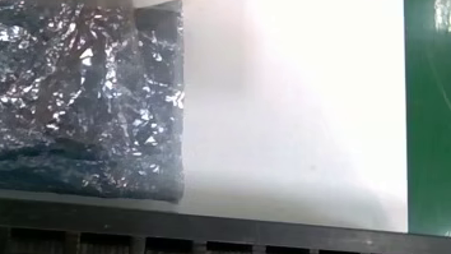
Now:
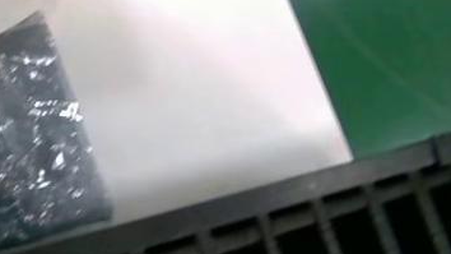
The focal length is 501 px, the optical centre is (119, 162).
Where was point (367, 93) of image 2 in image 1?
[445, 172]
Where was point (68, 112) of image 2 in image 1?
[173, 98]
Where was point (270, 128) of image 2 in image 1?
[343, 173]
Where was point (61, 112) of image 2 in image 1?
[168, 97]
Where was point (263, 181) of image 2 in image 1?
[318, 218]
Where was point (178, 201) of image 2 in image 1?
[237, 207]
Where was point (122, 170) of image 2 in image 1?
[199, 163]
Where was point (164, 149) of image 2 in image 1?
[241, 158]
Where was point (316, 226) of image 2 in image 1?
out of view
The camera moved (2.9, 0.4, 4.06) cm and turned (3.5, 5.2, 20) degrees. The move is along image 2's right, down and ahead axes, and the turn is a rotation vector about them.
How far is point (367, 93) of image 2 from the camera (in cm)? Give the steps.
Same point in image 1: (445, 172)
Lens distortion: small
Corrected for the turn = (445, 172) rotated by (-3.5, -5.2, -20) degrees = (374, 102)
Disparity in y = 102 − 93 = 9 px, too small to triangulate
Depth ≈ 53.1 cm
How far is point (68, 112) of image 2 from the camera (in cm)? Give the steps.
Same point in image 1: (173, 98)
Lens distortion: small
Corrected for the turn = (173, 98) rotated by (-3.5, -5.2, -20) degrees = (108, 122)
Disparity in x = 108 − 68 = 40 px
Pixels from centre = 108 − 119 = -11 px
Depth = (focal length × move right − pixels from centre × move ahead) / disparity = (501 × 2.9 − (-11) × 4.06) / 40 = (1452.9 − (-44.66)) / 40 = 1497.56 / 40 = 37.4 cm
